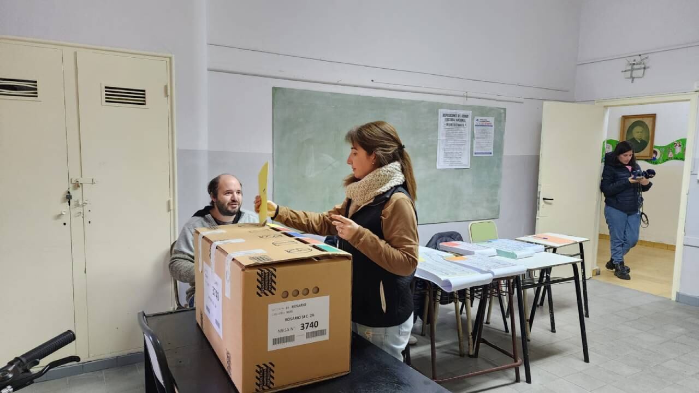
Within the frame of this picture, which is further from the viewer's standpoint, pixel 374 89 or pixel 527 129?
pixel 527 129

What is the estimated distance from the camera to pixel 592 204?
5203mm

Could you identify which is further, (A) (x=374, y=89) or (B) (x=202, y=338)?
(A) (x=374, y=89)

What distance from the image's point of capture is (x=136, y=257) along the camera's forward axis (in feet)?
9.28

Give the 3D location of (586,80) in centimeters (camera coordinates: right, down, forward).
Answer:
(295, -144, 528)

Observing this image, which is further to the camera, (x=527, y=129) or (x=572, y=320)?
(x=527, y=129)

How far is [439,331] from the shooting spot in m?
3.51

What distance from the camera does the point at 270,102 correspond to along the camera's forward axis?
3.42 metres

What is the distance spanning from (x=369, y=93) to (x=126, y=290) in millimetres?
2557

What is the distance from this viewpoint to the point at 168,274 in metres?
2.93

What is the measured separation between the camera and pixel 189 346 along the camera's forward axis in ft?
4.27

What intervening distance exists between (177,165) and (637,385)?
132 inches

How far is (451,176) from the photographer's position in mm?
4527

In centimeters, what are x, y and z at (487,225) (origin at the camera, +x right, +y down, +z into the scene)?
(126, 27, 389)

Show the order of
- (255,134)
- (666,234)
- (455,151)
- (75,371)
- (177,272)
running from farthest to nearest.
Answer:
(666,234) > (455,151) > (255,134) > (75,371) > (177,272)

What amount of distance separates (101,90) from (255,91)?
1.09m

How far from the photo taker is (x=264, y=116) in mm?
3410

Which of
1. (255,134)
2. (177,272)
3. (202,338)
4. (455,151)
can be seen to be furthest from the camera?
(455,151)

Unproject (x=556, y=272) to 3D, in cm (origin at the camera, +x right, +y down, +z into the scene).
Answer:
(245, 89, 501)

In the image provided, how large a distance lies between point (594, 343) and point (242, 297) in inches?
132

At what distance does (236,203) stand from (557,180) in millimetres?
3996

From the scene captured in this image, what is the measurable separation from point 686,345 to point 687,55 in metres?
2.96

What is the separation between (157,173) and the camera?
2.84 metres
